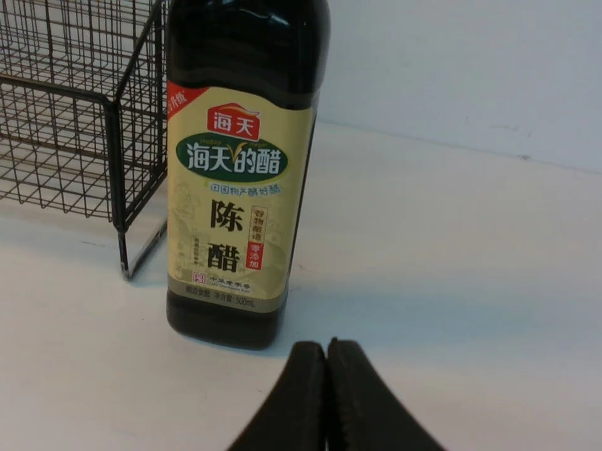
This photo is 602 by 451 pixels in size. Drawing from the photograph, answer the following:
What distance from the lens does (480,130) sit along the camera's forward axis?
0.56m

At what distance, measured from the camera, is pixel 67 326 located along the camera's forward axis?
329 mm

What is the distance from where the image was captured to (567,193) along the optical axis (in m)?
0.52

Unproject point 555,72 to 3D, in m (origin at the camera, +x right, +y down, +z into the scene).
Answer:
(0.227, -0.137, 0.509)

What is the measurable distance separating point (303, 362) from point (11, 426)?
0.23 m

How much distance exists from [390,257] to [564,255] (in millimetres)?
140

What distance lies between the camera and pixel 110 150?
31.8 centimetres

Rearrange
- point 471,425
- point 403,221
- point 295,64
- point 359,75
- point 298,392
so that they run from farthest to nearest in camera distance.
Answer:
point 359,75, point 403,221, point 471,425, point 295,64, point 298,392

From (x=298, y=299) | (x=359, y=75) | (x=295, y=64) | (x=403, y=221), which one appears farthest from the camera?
(x=359, y=75)

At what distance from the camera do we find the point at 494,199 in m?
0.49

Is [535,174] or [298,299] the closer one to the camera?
[298,299]

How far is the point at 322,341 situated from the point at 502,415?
106mm

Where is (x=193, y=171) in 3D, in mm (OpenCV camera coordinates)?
(-48, -24, 256)

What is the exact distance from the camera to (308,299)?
0.36 m

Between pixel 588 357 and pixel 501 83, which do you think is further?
pixel 501 83

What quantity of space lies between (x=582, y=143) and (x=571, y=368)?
0.914 feet

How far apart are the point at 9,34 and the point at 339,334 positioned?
48.7 cm

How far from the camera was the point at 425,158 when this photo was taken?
0.54 metres

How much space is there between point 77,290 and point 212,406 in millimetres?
123

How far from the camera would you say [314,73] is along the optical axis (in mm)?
226

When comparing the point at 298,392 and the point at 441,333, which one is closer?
the point at 298,392

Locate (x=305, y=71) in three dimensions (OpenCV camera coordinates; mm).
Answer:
(2, -60, 223)

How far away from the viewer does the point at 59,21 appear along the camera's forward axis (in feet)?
1.84
